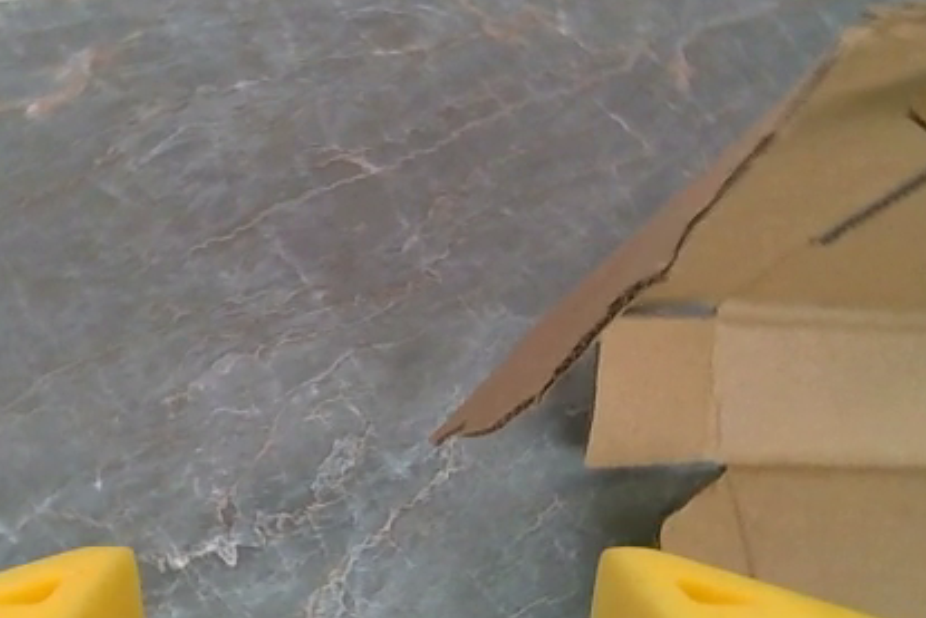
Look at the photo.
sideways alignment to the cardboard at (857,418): 152 millimeters right
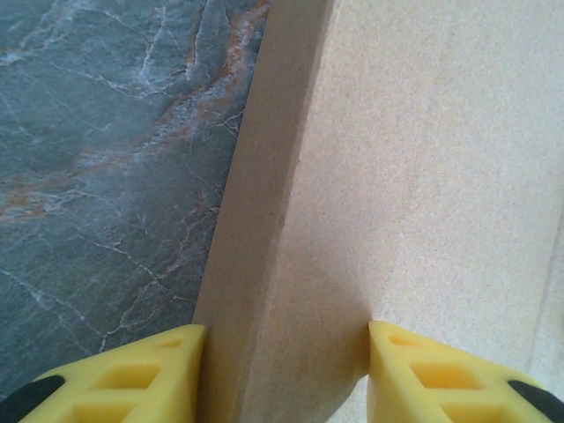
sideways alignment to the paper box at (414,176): 38 millimeters right
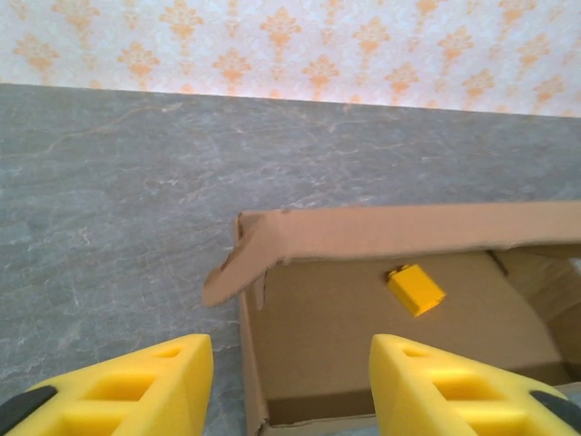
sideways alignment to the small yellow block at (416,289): 112 millimeters right
